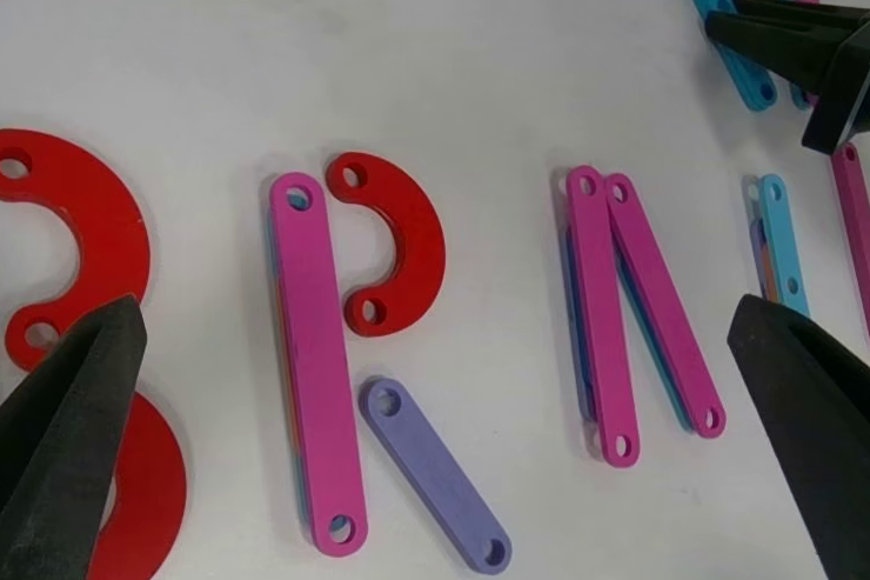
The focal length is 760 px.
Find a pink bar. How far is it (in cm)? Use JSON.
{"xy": [302, 238], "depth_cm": 26.1}
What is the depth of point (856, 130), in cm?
36.8
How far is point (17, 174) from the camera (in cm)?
22.7
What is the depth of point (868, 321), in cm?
44.2
